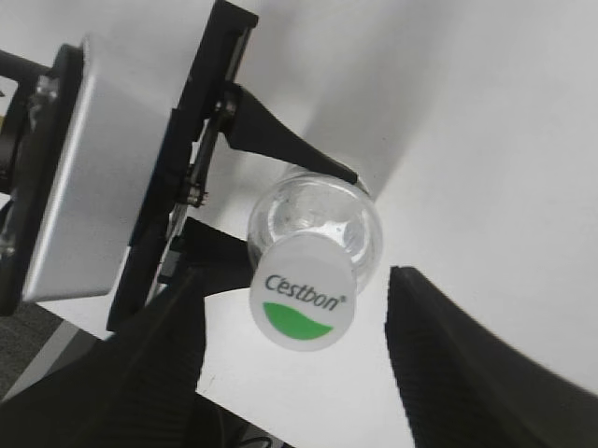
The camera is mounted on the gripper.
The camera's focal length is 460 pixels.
Please estimate the fingertips' distance from the white cap. Round it. Write numbers in words.
=> Two centimetres
